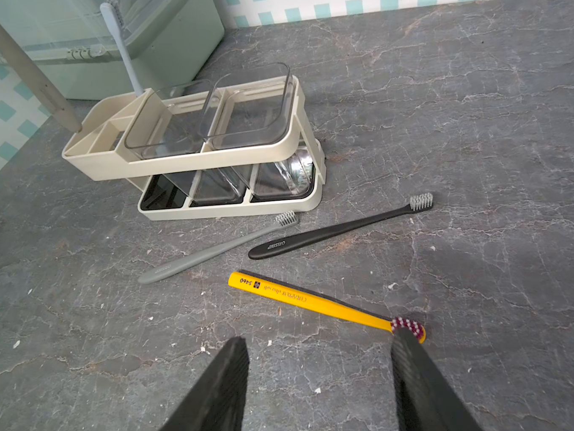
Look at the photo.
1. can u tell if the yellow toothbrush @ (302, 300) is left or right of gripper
Going by the photo, left.
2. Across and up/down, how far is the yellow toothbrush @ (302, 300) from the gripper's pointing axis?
It's 1.2 cm left and 10.0 cm down.
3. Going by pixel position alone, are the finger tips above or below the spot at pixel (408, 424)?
The finger tips appear above the spot at pixel (408, 424) in the photo.
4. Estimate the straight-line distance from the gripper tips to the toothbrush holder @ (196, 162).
20.3 cm from the fingertips.
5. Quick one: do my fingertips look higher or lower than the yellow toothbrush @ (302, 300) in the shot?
The fingertips are lower in the shot.
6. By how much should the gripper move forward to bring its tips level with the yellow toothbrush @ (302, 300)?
12.4 cm forward.
